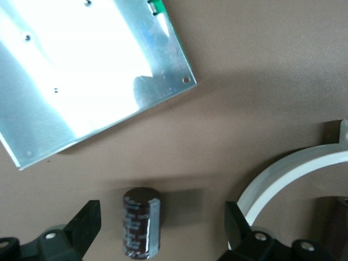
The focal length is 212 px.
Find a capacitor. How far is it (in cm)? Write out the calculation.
Position in the image: (141, 223)
Edges: (123, 223), (159, 223)
Size in the image = 159 - 123 = 36 px
Real size ≈ 2.7 cm
Distance = focal length * real size / size in the image = 212 * 2.7 / 36 = 15.9 cm
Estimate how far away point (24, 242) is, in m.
0.195
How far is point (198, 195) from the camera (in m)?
0.175
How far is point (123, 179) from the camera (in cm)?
17.7
